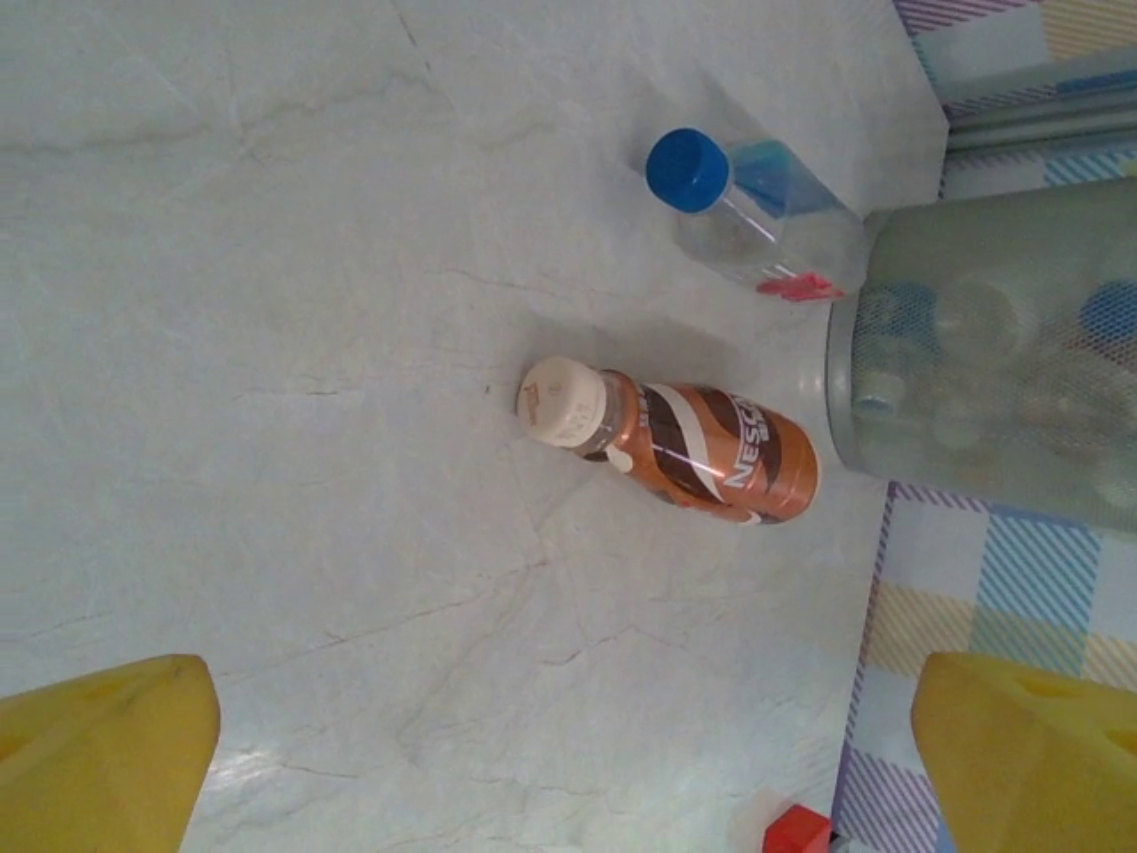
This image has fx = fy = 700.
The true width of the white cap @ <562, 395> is 3 cm.
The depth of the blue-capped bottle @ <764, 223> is 31 cm.
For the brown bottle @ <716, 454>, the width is 5 cm.
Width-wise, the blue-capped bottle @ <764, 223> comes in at 6 cm.
